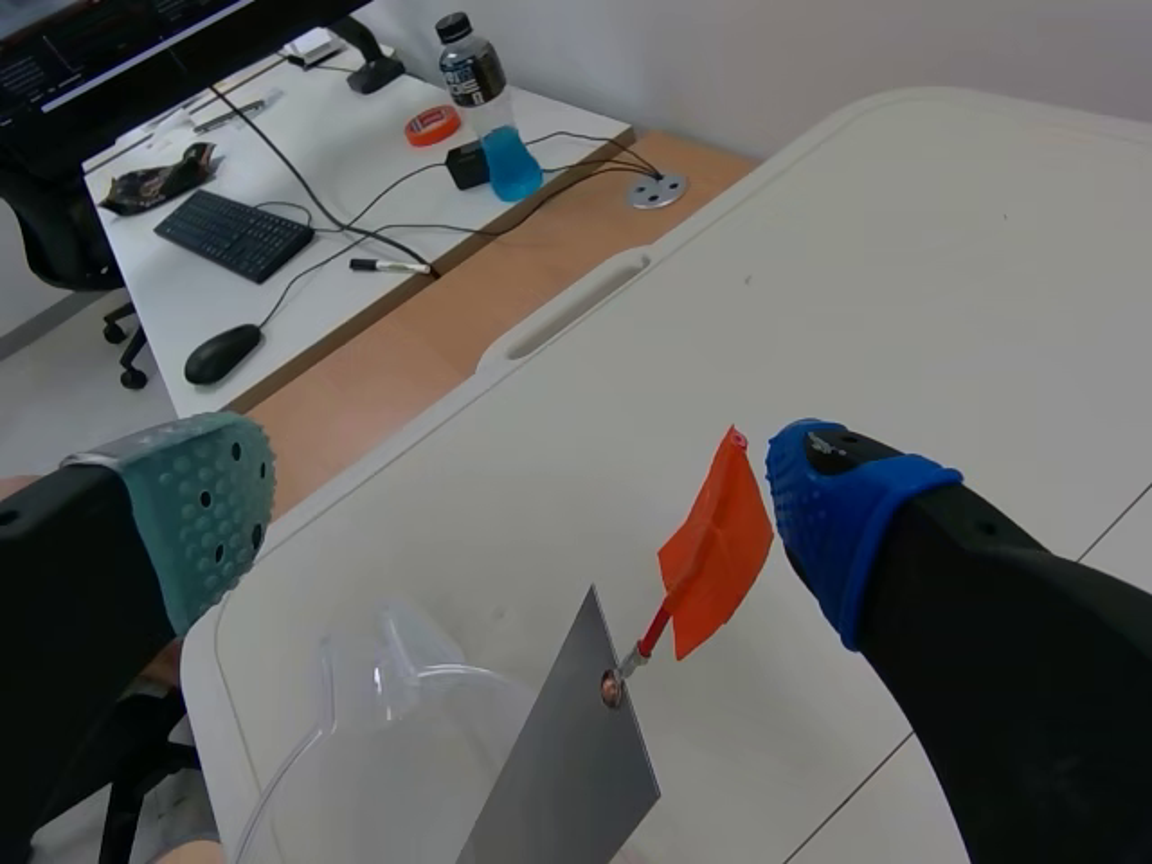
Prompt: gripper aperture needed for the blue solution near (513, 170)? Tell me briefly.
Response: A gripper closing on the blue solution near (513, 170) needs an opening of about 0.058 m.

Prompt: Quick one: depth of the keyboard near (242, 238)? Tell me briefly.
Response: Relative to the camera, the keyboard near (242, 238) sits at a depth of 1.054 m.

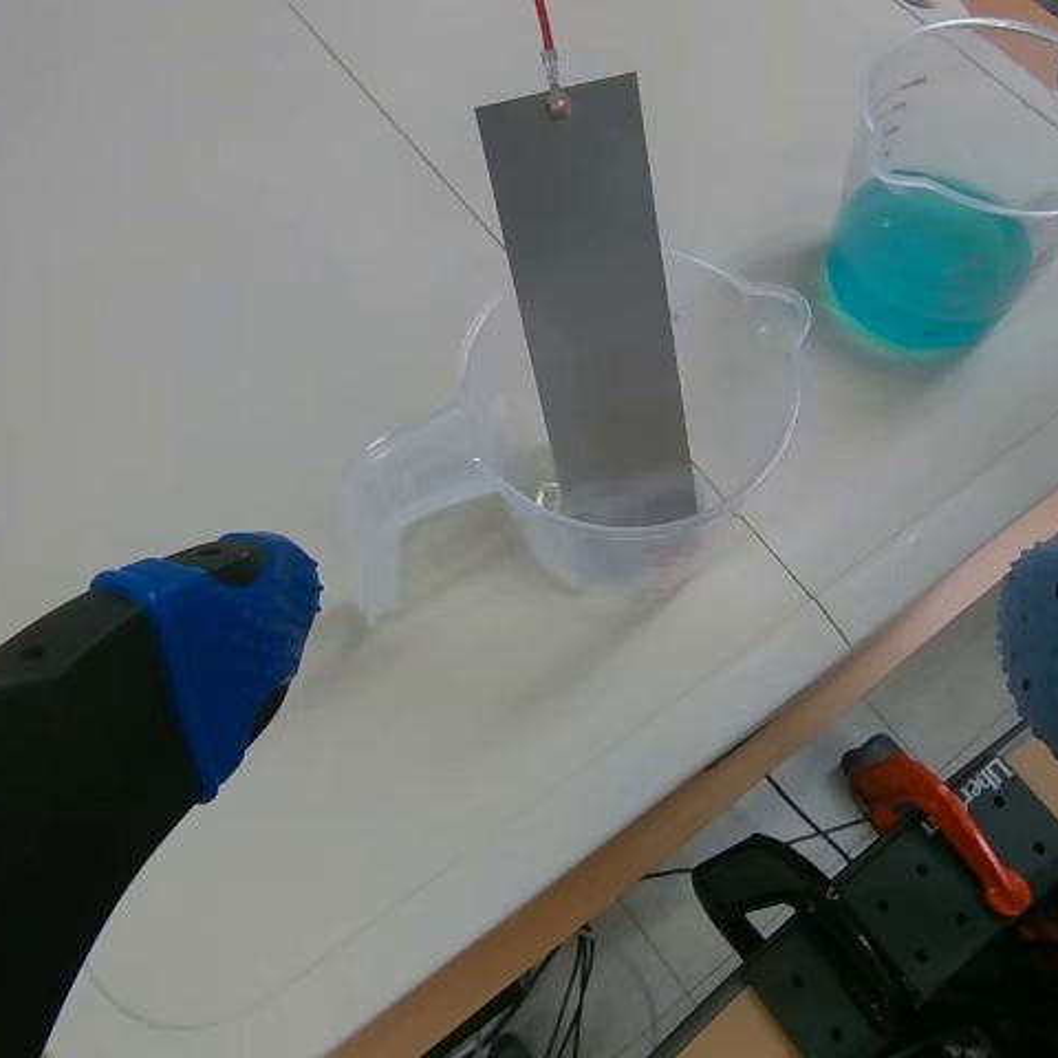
Prompt: Quick one: depth of the handle near (417, 472)? Tell me briefly.
Response: Relative to the camera, the handle near (417, 472) sits at a depth of 0.297 m.

